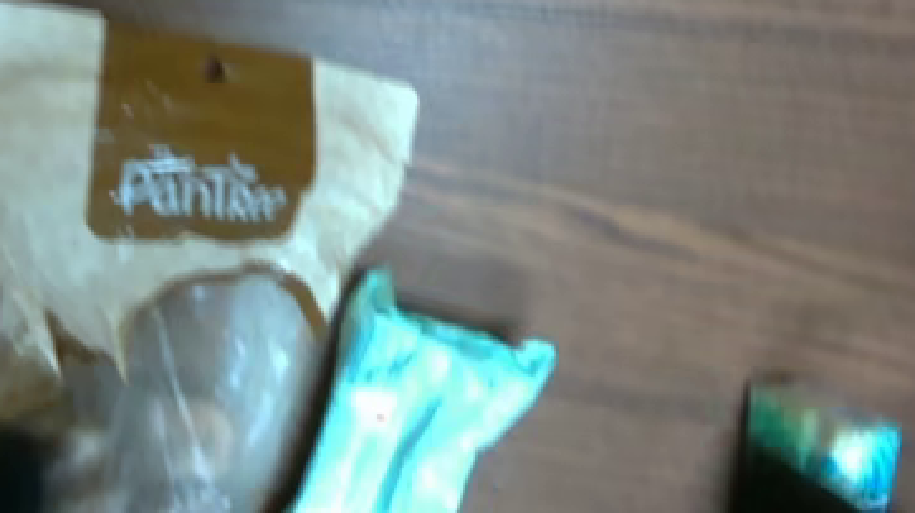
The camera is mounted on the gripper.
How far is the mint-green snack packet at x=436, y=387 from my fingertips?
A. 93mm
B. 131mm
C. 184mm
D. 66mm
C.
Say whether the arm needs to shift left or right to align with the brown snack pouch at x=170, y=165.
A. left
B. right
A.
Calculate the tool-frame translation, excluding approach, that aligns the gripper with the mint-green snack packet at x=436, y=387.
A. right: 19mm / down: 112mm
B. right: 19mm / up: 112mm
A.
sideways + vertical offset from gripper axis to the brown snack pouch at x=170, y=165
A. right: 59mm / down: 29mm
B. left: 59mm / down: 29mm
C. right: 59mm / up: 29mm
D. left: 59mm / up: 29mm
B.
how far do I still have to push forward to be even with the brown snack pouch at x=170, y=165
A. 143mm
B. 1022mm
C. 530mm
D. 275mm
A.
